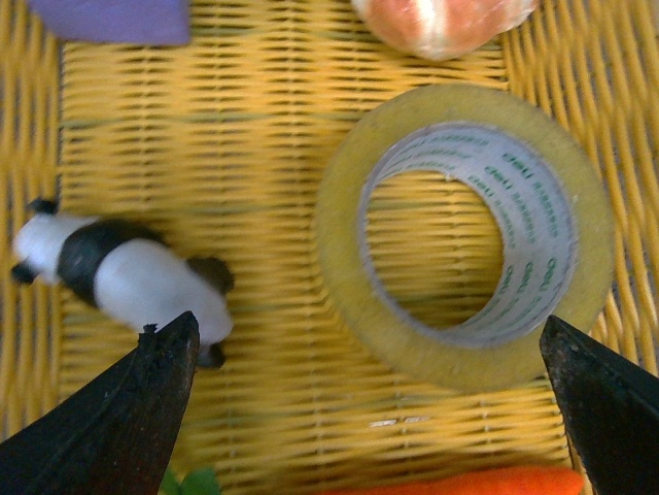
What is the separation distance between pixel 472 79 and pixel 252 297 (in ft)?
0.51

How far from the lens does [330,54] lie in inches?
7.95

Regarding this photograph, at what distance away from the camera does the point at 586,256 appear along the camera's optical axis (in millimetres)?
147

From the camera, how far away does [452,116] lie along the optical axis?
14.9cm

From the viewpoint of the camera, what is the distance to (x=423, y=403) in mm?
181

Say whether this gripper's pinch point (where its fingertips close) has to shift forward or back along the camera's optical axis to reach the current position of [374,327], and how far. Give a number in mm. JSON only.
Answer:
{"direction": "forward", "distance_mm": 32}

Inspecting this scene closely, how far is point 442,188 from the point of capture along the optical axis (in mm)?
197

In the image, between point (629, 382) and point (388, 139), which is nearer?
point (629, 382)

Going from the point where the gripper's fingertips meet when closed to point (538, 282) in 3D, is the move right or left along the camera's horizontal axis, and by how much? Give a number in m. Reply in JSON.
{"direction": "right", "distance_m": 0.071}

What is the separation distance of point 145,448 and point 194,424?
3.77 inches

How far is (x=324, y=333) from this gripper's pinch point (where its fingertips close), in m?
0.08

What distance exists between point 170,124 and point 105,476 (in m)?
0.16

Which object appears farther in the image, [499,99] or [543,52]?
[543,52]

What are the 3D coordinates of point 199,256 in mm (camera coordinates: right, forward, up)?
(-57, 180, -1)

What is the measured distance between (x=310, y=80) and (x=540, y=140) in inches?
4.24

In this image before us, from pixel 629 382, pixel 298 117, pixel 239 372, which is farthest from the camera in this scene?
pixel 298 117

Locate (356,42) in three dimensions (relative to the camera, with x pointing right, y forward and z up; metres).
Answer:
(0.014, 0.205, 0.106)

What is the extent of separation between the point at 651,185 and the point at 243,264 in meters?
0.17

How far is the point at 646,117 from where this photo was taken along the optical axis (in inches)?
6.40

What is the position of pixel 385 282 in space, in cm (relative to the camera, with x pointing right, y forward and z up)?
(2.6, 18.8, -1.3)

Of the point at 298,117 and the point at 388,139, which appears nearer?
the point at 388,139

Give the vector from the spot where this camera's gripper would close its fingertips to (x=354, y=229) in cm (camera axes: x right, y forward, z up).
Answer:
(-0.2, 3.6, 2.7)

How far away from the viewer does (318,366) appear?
6.95 inches

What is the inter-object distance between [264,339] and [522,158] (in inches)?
5.01

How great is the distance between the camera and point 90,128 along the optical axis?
183 mm

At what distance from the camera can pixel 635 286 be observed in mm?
167

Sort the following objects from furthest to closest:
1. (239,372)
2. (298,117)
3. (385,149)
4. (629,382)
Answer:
(298,117)
(239,372)
(385,149)
(629,382)
